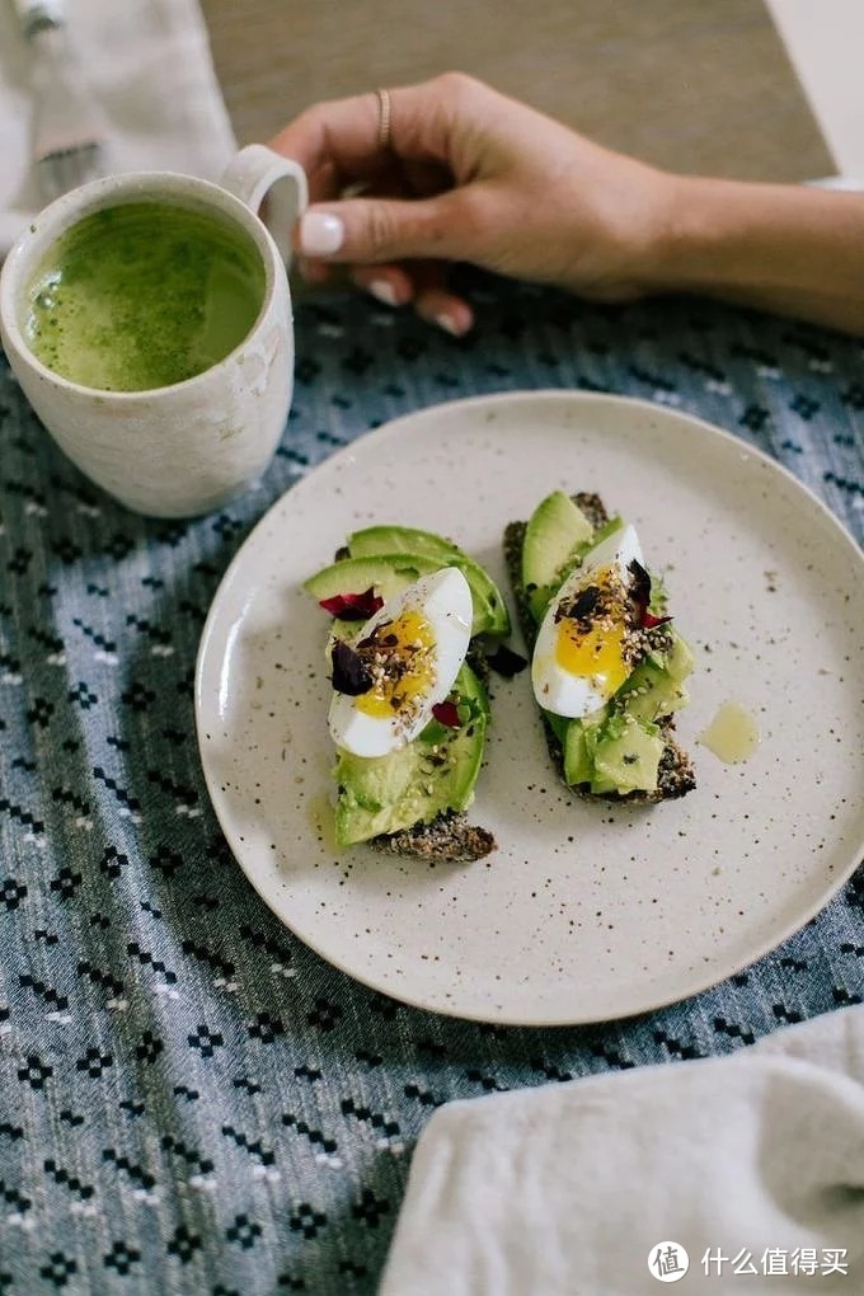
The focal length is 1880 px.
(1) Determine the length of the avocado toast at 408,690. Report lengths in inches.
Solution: 4.2 inches
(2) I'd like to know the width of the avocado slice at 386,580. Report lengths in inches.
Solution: 0.6 inches
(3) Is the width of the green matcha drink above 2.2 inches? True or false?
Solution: true
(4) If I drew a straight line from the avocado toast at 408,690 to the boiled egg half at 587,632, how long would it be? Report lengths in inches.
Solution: 2.4 inches
